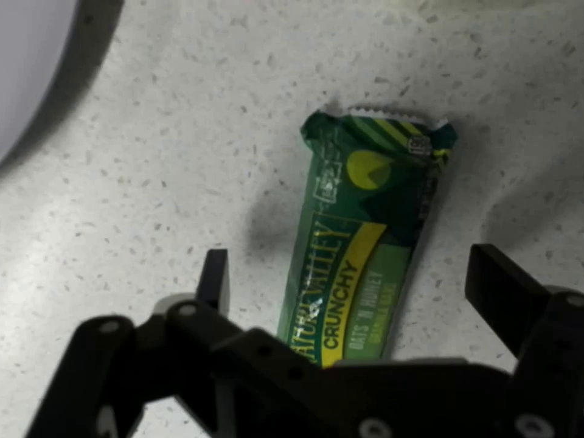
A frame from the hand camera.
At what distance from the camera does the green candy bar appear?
14.8 centimeters
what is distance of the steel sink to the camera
no steel sink visible
